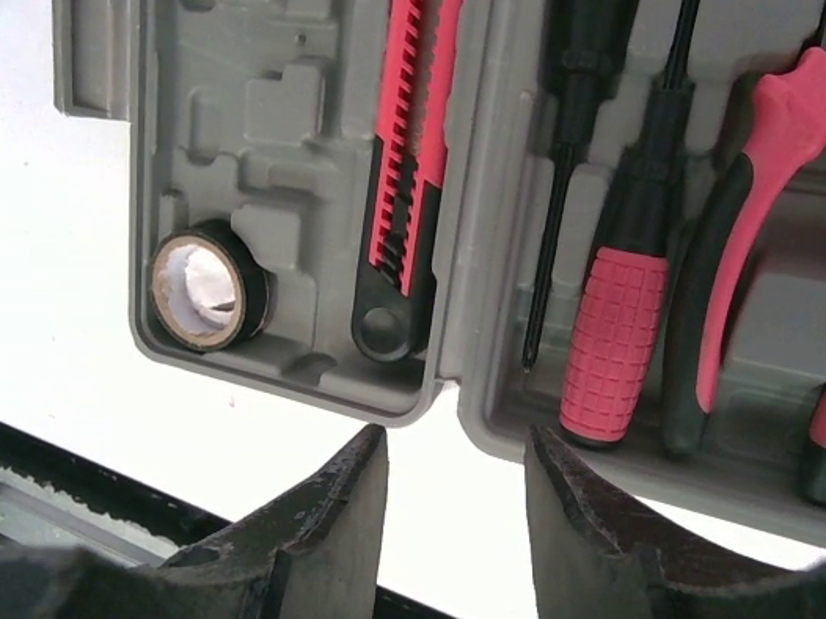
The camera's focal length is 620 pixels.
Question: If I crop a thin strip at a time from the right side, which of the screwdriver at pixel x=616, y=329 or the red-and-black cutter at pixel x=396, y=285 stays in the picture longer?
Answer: the red-and-black cutter

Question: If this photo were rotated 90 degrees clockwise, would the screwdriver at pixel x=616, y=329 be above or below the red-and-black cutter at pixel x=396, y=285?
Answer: below

